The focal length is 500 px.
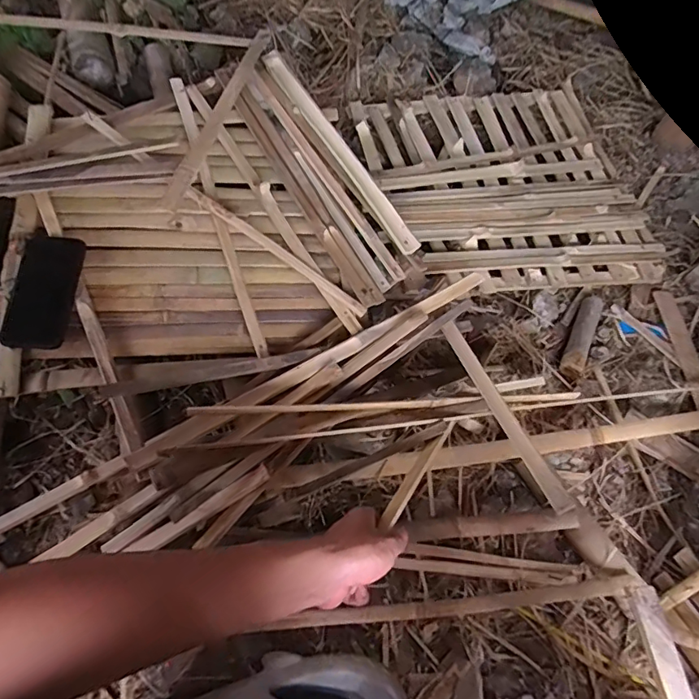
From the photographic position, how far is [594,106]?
3.793 feet

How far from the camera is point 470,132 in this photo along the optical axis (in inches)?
40.20

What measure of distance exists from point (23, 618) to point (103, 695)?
38.2cm

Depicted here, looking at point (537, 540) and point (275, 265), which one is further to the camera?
point (275, 265)

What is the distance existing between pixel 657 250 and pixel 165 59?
102.6cm

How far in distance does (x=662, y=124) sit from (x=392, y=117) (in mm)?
598

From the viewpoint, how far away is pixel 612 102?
3.815 feet

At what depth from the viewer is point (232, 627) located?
1.176 ft

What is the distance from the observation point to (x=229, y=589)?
351 mm

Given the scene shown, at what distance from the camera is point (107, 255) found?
28.70 inches

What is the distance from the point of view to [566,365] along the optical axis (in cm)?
81.5

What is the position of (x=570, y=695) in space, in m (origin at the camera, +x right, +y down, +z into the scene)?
(0.277, 0.432, 0.627)

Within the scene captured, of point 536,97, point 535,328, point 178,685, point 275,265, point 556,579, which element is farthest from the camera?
point 536,97

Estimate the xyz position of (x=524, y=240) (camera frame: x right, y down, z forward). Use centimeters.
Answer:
(31.5, -19.7, 90.4)

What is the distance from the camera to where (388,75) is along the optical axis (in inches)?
44.81

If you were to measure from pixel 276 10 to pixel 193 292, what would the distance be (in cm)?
83.4

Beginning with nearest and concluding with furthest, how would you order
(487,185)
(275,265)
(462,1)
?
1. (275,265)
2. (487,185)
3. (462,1)

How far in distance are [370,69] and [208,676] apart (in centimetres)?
117.6

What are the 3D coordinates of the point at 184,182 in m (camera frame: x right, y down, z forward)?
(-0.227, -0.231, 0.693)

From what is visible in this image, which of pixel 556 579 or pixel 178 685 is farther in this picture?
pixel 556 579

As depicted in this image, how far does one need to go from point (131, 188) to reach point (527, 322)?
66.8 centimetres

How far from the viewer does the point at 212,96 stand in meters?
0.876

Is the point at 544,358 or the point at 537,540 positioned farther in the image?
the point at 544,358
